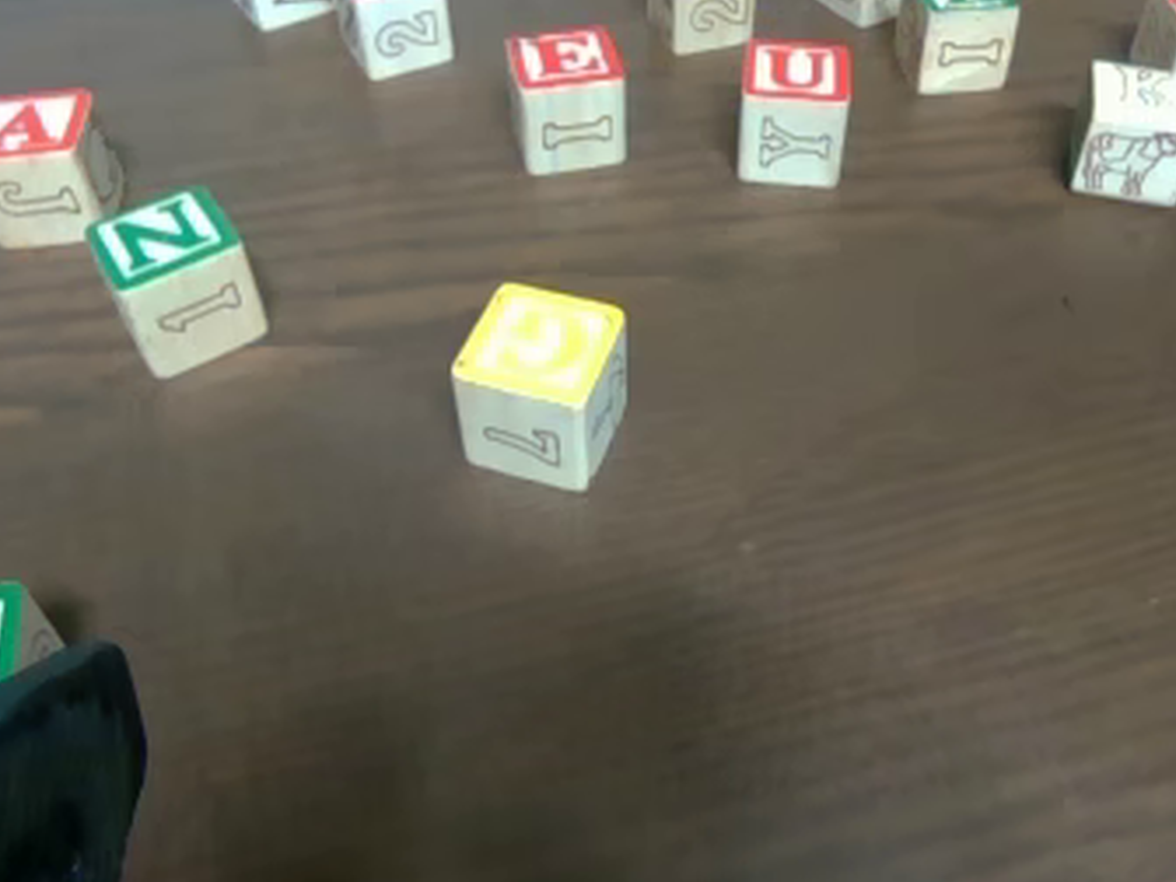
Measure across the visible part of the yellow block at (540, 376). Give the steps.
Actual span ≈ 4.3 cm
Endpoints: (515, 478), (562, 291)
Apparent span = √((562 − 515)² + (478 − 291)²) = 193 px
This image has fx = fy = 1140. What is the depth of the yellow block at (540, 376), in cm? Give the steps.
Depth = focal length × actual span ÷ apparent span = 1140 × 4.3 ÷ 193 = 25.4 cm
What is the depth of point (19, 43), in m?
0.384
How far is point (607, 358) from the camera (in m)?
0.243
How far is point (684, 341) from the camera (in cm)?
28.9
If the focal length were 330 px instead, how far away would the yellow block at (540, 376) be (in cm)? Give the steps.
Depth = focal length × actual span ÷ apparent span = 330 × 4.3 ÷ 193 = 7.4 cm
